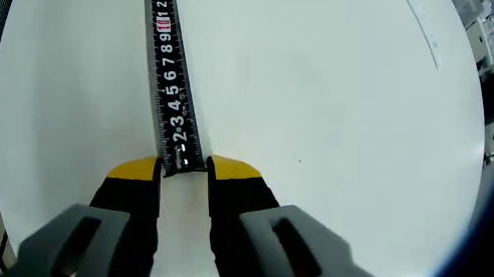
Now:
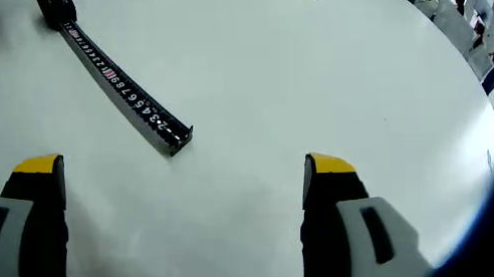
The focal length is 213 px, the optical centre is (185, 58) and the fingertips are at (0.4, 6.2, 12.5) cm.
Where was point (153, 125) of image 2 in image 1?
[166, 114]
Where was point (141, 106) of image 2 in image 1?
[169, 80]
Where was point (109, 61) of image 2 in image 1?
[174, 7]
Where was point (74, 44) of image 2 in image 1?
out of view
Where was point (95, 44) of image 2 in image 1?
out of view
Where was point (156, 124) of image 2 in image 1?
[170, 114]
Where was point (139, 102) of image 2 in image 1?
[170, 73]
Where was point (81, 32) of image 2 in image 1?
out of view
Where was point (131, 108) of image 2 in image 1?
[156, 75]
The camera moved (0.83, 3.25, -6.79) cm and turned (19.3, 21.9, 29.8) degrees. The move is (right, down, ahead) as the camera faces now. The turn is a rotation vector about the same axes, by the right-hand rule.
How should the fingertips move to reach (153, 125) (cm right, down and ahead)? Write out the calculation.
Match in image 1: (166, 114)
Lens distortion: small
With the camera's turn undone = (166, 114) rotated by (-19.3, -21.9, -29.8) degrees = (132, 236)
Parallax in y = 236 - 125 = 111 px
Pixels from centre = 236 - 58 = 178 px
Depth = (focal length · move down - pixels from centre · move ahead) / parallax = (213 · 3.25 - 178 · (-6.79)) / 111 = (692.25 - (-1208.62)) / 111 = 1900.87 / 111 = 17.1 cm
Right of the camera ≈ -2.7 cm
Down from the camera ≈ 5.6 cm
From the fingertips = (right, down, depth) - fingertips = (-2.7, 5.6, 17.1) - (0.4, 6.2, 12.5) = (-3.1, -0.6, 4.6) cm
Would closing now pinch that exact spot? no
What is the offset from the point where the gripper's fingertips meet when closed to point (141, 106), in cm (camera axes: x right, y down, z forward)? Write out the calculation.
Match in image 1: (169, 80)
Lens distortion: small
With the camera's turn undone = (169, 80) rotated by (-19.3, -21.9, -29.8) degrees = (115, 192)
Parallax in y = 192 - 106 = 86 px
Pixels from centre = 192 - 58 = 134 px
Depth = (focal length · move down - pixels from centre · move ahead) / parallax = (213 · 3.25 - 134 · (-6.79)) / 86 = (692.25 - (-909.86)) / 86 = 1602.11 / 86 = 18.6 cm
Right of the camera ≈ -4.0 cm
Down from the camera ≈ 4.4 cm
From the fingertips = (right, down, depth) - fingertips = (-4.0, 4.4, 18.6) - (0.4, 6.2, 12.5) = (-4.4, -1.8, 6.1) cm
Would closing now pinch that exact spot? no
